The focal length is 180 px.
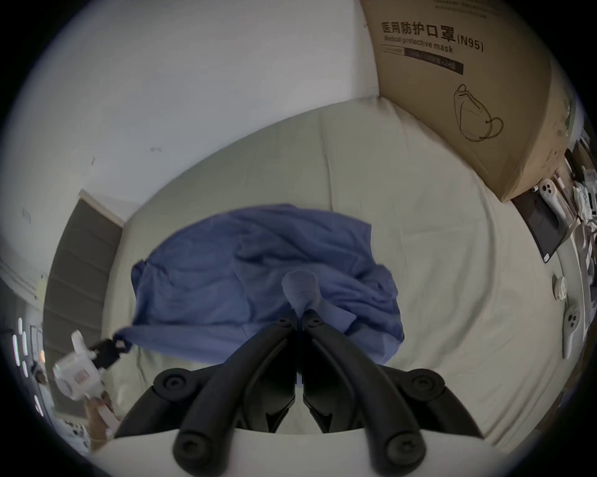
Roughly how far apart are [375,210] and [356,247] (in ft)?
0.25

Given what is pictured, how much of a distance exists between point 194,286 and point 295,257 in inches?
8.57

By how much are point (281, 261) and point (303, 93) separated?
0.59 m

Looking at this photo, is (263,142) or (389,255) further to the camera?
(263,142)

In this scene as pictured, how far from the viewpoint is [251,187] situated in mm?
377

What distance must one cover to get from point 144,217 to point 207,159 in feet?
1.26

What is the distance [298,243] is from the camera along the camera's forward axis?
10.23 inches

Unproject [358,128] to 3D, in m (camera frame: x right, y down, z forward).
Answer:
(0.150, -0.277, 0.371)

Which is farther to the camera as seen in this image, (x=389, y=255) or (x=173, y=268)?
(x=173, y=268)

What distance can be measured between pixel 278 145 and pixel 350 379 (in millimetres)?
490

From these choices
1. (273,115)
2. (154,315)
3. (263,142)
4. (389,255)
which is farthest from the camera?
(273,115)

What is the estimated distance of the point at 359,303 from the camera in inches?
7.51

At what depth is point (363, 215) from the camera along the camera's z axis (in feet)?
0.85

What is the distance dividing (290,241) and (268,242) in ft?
0.12

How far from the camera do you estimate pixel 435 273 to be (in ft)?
0.61

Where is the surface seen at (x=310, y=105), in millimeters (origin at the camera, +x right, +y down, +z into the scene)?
(44, -484, 522)

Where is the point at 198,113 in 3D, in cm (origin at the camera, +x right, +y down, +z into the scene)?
(-35.6, -44.8, 45.7)

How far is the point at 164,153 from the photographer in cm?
53.5

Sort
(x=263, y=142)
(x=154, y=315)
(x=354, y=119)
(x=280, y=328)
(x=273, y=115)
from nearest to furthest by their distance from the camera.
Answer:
(x=280, y=328), (x=154, y=315), (x=354, y=119), (x=263, y=142), (x=273, y=115)

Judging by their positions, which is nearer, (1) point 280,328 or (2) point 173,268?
(1) point 280,328

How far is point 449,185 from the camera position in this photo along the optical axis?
0.23 meters

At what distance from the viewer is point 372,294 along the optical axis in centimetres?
19.1

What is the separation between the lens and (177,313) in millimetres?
281
